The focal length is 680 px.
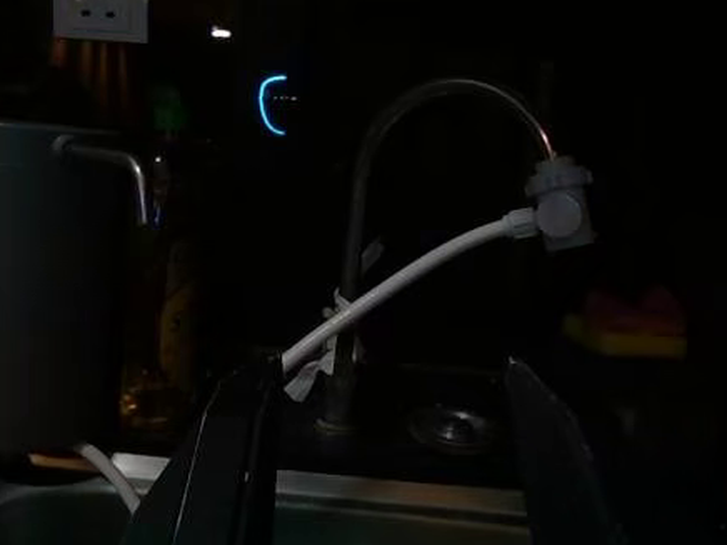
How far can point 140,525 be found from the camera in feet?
0.23

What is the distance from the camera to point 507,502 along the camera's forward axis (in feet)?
1.71

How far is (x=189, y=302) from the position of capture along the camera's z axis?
547mm

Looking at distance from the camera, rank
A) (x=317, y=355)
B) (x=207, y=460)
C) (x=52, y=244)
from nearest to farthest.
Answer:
(x=207, y=460) < (x=52, y=244) < (x=317, y=355)

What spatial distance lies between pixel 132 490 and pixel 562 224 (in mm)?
362

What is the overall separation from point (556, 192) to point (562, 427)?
0.36m

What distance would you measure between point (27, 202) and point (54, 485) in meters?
0.21

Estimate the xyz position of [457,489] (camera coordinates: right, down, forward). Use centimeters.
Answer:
(7.3, 16.7, 52.6)

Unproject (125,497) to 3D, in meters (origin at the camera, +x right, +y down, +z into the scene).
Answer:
(-0.177, 0.167, 0.497)

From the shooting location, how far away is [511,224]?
43.0cm

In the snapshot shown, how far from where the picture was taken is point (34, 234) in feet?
1.47

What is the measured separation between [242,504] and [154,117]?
511mm

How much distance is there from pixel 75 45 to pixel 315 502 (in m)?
0.43

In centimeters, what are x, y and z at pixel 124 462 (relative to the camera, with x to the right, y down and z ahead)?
(-18.4, 14.6, 51.5)

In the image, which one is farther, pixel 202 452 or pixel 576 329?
pixel 576 329

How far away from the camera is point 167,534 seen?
0.07 meters

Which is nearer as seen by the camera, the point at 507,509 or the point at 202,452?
the point at 202,452

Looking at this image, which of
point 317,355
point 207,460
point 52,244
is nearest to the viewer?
point 207,460

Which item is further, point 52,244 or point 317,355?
point 317,355

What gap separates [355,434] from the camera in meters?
0.57

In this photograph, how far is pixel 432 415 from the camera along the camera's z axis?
1.950 feet

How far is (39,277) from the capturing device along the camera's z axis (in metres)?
0.46

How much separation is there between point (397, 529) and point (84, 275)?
0.964ft
